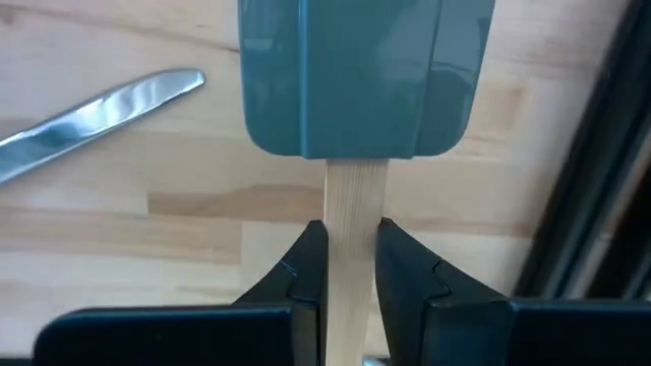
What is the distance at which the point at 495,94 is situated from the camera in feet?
0.535

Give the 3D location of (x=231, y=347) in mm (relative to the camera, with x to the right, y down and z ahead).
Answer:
(-10, 18, 36)

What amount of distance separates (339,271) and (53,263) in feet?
0.538

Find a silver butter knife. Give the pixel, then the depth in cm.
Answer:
[97,110], 14.5 cm

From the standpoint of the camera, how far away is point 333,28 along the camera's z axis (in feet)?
0.239

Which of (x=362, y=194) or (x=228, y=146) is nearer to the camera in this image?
(x=362, y=194)

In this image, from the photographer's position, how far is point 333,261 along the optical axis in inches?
3.92

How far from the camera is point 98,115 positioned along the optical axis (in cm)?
14.6

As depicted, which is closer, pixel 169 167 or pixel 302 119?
pixel 302 119

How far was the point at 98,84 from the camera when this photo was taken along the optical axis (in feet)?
0.472

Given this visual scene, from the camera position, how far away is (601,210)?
0.173 metres

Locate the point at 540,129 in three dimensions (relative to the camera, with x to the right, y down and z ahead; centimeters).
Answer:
(11.3, -2.7, 17.2)

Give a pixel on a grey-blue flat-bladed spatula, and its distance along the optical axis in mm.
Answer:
[354, 75], 77 mm

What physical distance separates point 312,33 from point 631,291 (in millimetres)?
231

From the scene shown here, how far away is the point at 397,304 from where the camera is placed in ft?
0.255

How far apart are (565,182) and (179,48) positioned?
0.675 feet

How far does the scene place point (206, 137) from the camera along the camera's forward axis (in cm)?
15.7

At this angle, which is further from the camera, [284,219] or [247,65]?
[284,219]

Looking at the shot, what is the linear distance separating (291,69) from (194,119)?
0.306ft
